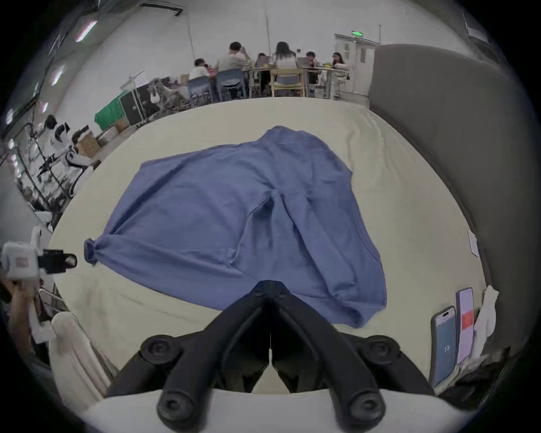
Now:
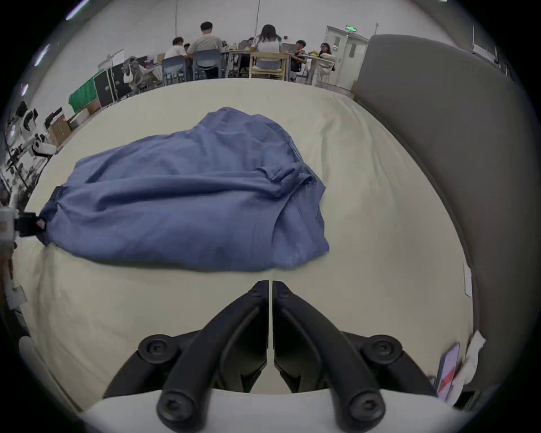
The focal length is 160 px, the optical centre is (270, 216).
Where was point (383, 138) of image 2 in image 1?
[392, 140]
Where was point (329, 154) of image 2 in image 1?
[354, 154]
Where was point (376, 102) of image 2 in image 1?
[387, 110]
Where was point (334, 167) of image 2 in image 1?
[358, 162]
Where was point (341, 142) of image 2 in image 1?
[361, 146]
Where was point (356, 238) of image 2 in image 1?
[375, 197]
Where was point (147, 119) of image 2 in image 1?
[211, 130]
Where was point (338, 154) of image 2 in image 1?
[360, 154]
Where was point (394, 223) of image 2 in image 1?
[399, 192]
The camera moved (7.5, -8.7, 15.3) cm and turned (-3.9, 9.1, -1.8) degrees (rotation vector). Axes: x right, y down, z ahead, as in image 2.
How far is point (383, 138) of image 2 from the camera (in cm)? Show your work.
Same point in image 1: (392, 140)
Lens distortion: too large to triangulate
Depth ≈ 39.2 cm
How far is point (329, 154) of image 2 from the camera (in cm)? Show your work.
Same point in image 1: (354, 154)
Lens distortion: too large to triangulate
Depth ≈ 28.4 cm
